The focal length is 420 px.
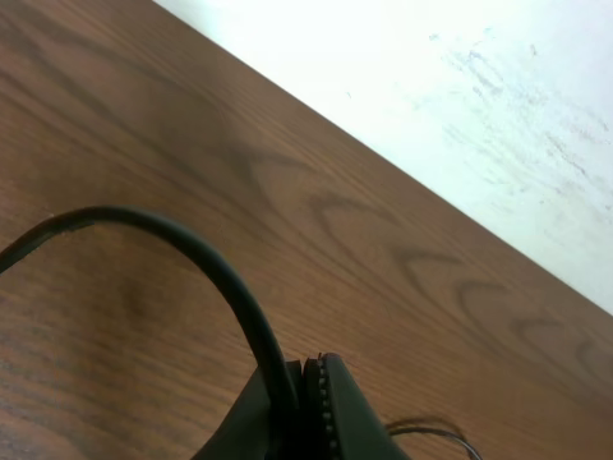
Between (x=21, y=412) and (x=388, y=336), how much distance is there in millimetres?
298

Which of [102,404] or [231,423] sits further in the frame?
[102,404]

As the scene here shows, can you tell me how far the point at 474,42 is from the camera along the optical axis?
0.327 meters

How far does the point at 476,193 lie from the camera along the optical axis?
0.485 m

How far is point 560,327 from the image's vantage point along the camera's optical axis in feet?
1.840

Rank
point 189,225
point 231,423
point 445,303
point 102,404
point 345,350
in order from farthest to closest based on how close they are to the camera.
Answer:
point 445,303 > point 345,350 > point 189,225 > point 102,404 > point 231,423

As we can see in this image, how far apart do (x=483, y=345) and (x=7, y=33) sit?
531mm

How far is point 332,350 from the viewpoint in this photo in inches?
14.42

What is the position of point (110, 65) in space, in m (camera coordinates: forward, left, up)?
(0.332, 0.159, 0.133)

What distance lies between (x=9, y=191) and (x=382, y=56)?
0.305 metres

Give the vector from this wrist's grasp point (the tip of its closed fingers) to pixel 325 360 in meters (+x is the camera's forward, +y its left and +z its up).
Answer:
(-0.008, -0.006, 0.006)

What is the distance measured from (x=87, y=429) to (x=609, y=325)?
711 mm

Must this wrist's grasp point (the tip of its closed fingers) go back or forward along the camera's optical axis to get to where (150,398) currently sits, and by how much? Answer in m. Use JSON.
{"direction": "forward", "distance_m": 0.186}

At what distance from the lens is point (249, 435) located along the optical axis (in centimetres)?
6.1

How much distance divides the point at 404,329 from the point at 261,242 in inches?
6.82

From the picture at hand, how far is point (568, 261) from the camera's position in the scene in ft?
1.820

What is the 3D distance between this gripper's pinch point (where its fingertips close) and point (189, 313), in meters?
0.234

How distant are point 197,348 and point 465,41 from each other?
316 mm

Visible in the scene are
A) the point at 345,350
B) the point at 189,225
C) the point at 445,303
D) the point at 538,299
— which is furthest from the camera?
the point at 538,299

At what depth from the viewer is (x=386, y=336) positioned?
1.319 feet

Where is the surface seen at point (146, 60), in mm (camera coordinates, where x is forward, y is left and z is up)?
(351, 137, 144)

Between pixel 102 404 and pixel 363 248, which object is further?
pixel 363 248

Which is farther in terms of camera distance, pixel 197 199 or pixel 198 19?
pixel 198 19

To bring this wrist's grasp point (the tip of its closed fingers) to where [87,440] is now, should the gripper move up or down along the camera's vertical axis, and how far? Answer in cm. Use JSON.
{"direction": "down", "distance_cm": 9.8}

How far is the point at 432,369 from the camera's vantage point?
0.422 metres

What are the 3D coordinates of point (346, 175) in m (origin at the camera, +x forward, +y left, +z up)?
(0.434, -0.042, 0.056)

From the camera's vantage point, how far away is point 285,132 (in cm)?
40.7
